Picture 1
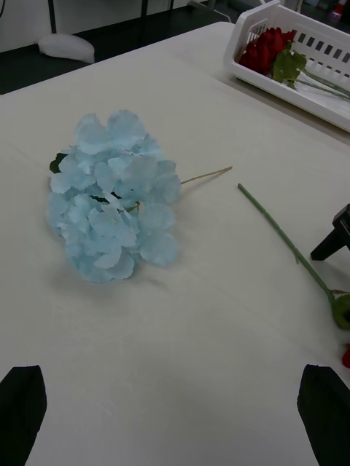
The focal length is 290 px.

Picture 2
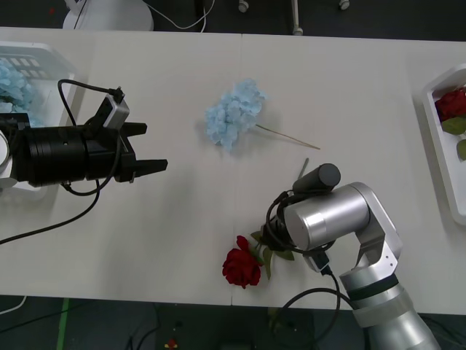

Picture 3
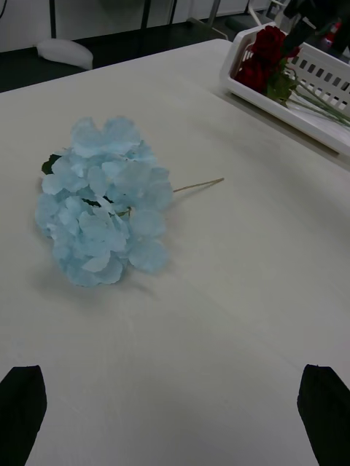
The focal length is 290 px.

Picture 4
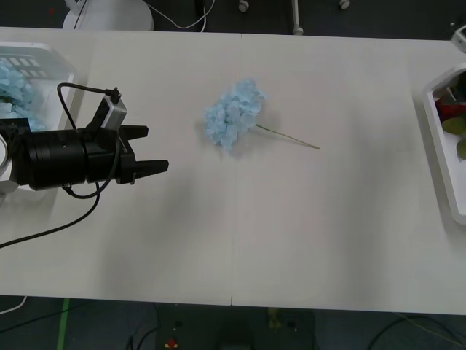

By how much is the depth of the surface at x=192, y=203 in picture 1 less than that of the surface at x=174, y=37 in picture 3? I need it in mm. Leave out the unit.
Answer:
2560
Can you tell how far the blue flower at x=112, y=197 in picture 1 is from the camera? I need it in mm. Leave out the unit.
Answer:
260
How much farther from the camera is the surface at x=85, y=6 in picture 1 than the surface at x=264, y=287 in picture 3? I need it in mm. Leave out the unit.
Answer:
1773
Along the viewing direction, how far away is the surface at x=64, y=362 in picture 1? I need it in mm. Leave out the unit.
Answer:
249
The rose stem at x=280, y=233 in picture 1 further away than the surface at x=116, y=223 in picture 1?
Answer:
yes
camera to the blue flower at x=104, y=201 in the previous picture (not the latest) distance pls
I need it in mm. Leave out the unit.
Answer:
259
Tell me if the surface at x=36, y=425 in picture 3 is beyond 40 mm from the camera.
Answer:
yes
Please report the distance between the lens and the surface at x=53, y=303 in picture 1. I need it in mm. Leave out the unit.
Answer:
277
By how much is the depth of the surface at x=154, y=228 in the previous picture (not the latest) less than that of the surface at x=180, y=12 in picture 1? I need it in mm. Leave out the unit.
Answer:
2824
